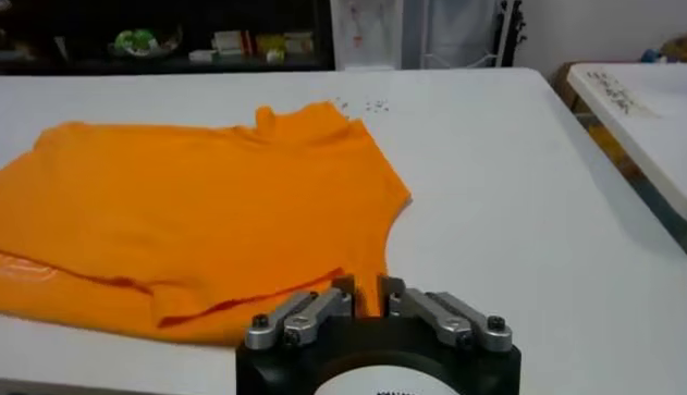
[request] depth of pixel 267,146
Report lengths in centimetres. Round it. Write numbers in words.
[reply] Forty-nine centimetres.
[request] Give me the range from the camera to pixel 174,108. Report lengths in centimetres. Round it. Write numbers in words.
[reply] Sixty-one centimetres.
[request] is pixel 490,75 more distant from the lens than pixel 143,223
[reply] Yes.
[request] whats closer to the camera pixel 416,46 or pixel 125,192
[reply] Pixel 125,192.
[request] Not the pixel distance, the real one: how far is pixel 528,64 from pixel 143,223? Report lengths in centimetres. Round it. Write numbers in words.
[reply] Two hundred two centimetres.
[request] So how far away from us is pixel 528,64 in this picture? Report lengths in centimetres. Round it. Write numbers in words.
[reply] One hundred eighty-five centimetres.
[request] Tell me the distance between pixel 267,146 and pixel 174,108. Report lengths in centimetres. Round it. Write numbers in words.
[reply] Twenty-four centimetres.
